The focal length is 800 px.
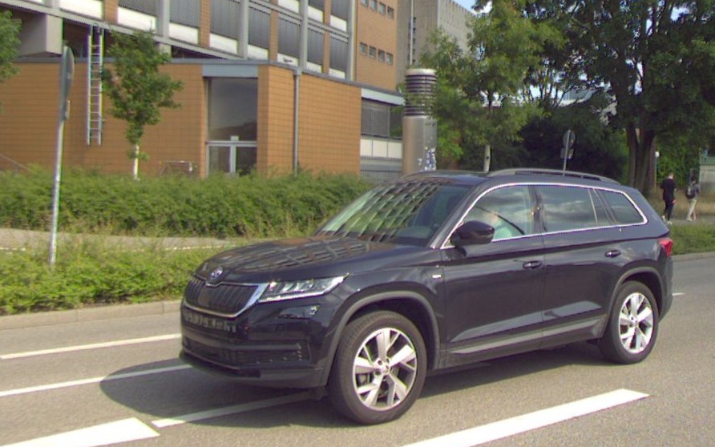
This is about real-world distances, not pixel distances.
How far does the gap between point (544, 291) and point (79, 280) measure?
6.16m

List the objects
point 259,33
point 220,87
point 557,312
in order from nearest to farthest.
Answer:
point 557,312 < point 220,87 < point 259,33

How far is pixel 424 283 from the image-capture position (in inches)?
212

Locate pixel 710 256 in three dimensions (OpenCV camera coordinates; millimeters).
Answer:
(8155, 744, 17660)

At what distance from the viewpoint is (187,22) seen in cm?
4195

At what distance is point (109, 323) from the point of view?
9254mm

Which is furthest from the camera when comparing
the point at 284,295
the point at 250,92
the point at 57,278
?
the point at 250,92

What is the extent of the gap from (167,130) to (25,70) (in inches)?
242

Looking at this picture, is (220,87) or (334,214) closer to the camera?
(334,214)

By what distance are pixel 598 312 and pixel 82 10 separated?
111ft

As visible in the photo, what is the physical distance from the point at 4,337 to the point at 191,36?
36.0 m

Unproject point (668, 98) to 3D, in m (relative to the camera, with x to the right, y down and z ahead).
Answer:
(12.75, -4.90, 31.25)

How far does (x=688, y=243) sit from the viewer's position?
60.2 feet

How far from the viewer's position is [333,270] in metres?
5.01

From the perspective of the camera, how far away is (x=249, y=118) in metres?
30.8

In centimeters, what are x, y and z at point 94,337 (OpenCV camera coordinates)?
(-261, 110, 839)

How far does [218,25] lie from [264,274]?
41.3 m

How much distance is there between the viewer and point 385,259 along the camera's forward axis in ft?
17.1

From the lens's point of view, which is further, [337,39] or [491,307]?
[337,39]

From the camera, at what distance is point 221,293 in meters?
5.18

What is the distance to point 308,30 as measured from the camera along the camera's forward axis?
5296cm

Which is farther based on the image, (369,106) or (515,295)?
(369,106)

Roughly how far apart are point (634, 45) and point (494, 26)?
63.7 feet
